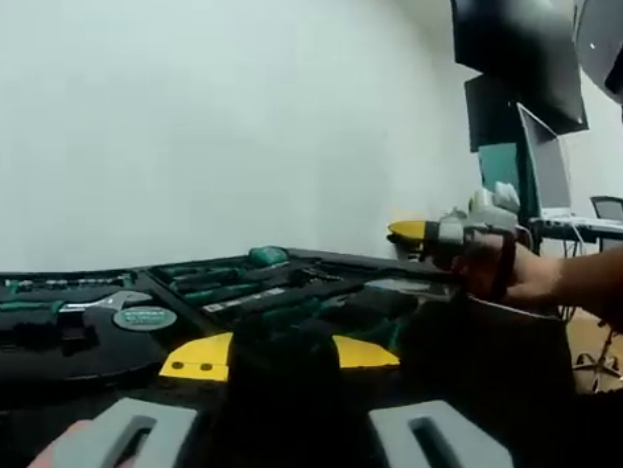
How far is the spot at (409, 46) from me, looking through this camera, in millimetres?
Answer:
1459
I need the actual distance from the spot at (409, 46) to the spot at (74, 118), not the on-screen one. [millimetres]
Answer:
1863
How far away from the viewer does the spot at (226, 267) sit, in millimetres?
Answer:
440
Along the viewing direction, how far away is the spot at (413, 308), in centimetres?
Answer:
25.5
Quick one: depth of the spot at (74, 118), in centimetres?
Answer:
38.0
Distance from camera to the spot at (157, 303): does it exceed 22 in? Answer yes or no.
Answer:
No.
